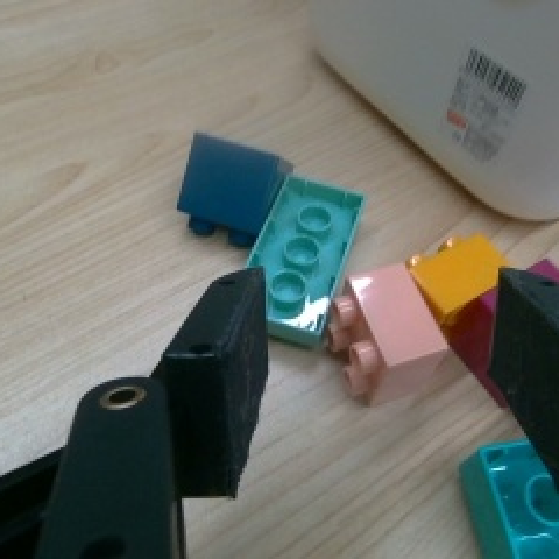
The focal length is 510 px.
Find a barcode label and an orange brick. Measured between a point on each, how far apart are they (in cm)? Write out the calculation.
Barcode label: at (483, 98), depth ~ 17.5 cm
Orange brick: at (462, 271), depth ~ 15.8 cm
Offset in the image plane ~ 6.1 cm
Depth offset = 17.5 - 15.8 = 1.7 cm
Total distance = sqrt(offset in the image plane**2 + depth offset**2) = sqrt(6.1**2 + 1.7**2) = 6.3 cm
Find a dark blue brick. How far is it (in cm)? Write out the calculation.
Pixel: (227, 185)
Opposite edges: (185, 178), (270, 204)
Apparent size = sqrt((270 - 185)**2 + (204 - 178)**2) = 89 px
Physical size ~ 3.1 cm
Distance from the camera = focal length * physical size / apparent size = 510 * 3.1 / 89 = 17.8 cm
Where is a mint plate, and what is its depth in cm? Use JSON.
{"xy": [308, 250], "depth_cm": 18.5}
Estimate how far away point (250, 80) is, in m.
0.25
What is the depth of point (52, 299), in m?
0.17
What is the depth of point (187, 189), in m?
0.18
